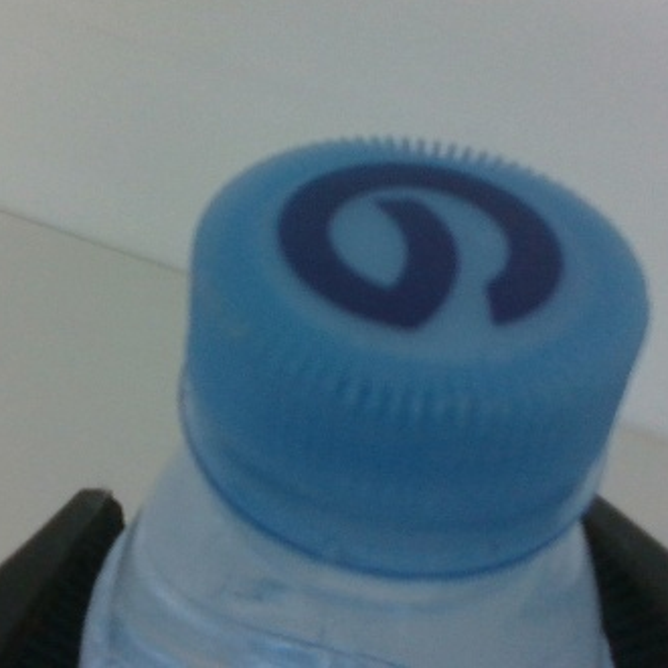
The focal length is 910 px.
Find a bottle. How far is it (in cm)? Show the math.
Position in the image: (418, 330)
Edges: (180, 397), (607, 441)
Span in pixels = √((607 − 180)² + (441 − 397)²) = 429 px
Real span ≈ 18.3 cm
Depth = focal length × real span ÷ span in pixels = 910 × 18.3 ÷ 429 = 38.8 cm
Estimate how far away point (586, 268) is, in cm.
37.1
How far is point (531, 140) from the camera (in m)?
0.349
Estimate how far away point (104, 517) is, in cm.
10.5
